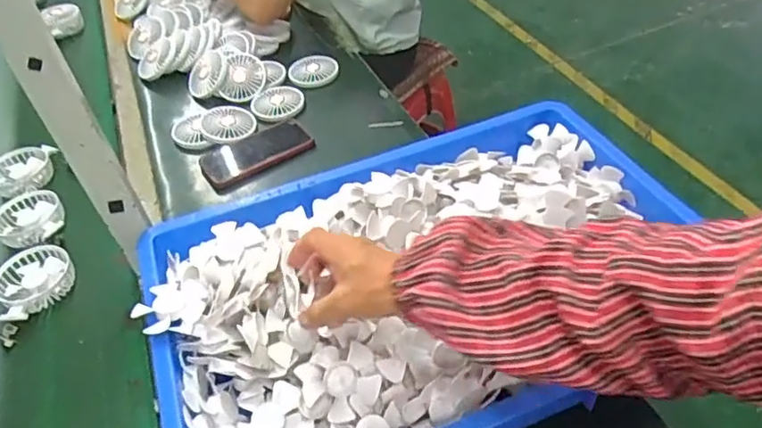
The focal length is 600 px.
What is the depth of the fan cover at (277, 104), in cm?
99.9
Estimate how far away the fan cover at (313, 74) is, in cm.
106.7
